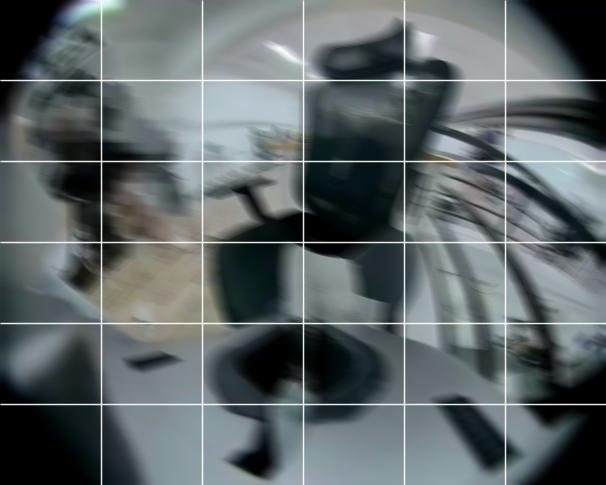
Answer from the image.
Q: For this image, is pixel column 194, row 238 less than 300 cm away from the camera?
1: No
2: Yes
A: 2: Yes
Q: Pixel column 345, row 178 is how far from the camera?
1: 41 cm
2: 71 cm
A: 1: 41 cm
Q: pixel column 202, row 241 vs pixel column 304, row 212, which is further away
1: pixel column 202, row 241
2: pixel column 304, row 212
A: 1: pixel column 202, row 241
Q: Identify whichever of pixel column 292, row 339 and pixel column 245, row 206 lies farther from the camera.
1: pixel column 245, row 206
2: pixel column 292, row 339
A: 1: pixel column 245, row 206
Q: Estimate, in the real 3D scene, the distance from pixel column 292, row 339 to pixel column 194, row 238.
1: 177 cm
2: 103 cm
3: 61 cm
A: 1: 177 cm
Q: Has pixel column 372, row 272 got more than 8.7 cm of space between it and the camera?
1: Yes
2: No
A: 1: Yes
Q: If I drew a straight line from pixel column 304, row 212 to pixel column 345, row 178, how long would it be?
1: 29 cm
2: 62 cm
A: 1: 29 cm
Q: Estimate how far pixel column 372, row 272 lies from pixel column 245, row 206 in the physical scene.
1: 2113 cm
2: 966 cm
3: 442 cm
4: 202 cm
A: 4: 202 cm
